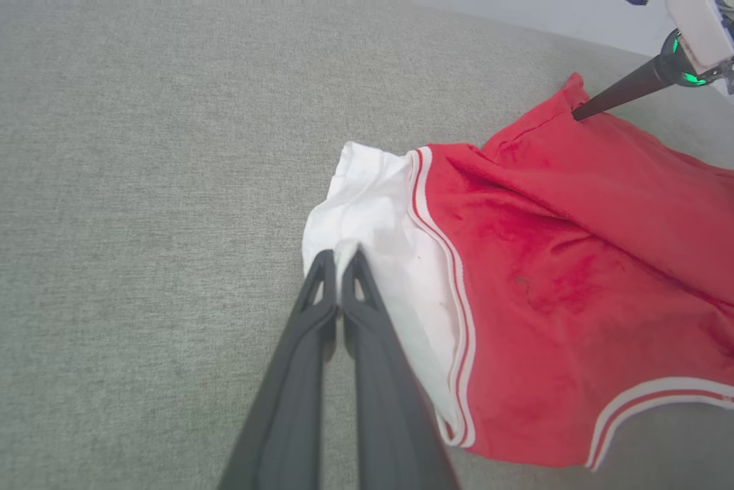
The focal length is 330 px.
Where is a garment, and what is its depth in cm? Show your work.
Position in the image: (585, 283)
Edge pixels: (509, 126), (608, 448)
Size in pixels = √((608 − 509)² + (448 − 126)²) = 337 px
Physical size ≈ 22.7 cm
Distance from the camera = focal length × physical size / size in pixels = 330 × 22.7 / 337 = 22.2 cm
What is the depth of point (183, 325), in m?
0.158
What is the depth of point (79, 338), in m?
0.146
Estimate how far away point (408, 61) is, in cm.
29.7
